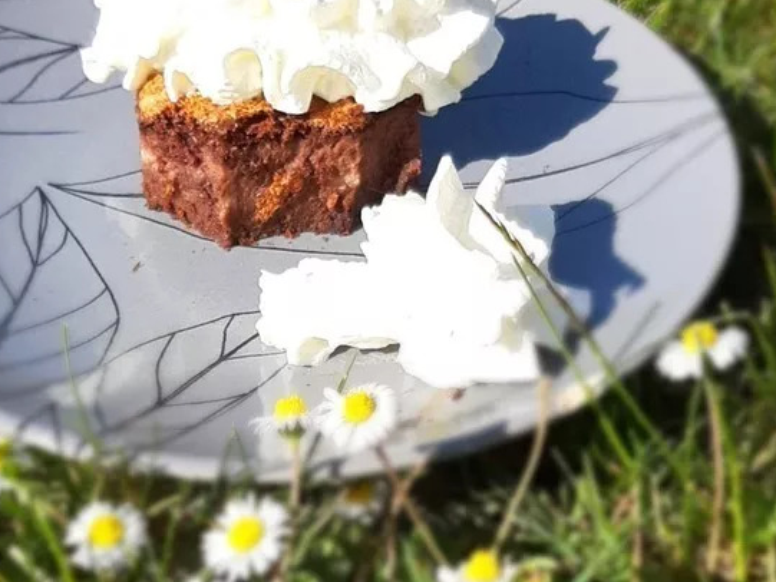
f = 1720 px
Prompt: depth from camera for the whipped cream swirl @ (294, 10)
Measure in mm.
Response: 426 millimetres

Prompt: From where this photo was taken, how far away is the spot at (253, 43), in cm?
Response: 42.4 centimetres

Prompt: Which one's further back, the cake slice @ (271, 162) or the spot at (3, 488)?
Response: The cake slice @ (271, 162)

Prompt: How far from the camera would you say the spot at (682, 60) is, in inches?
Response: 18.1 inches

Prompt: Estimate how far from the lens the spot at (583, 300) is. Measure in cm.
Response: 40.1 centimetres

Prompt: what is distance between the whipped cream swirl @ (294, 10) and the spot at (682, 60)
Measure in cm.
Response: 10.7 centimetres

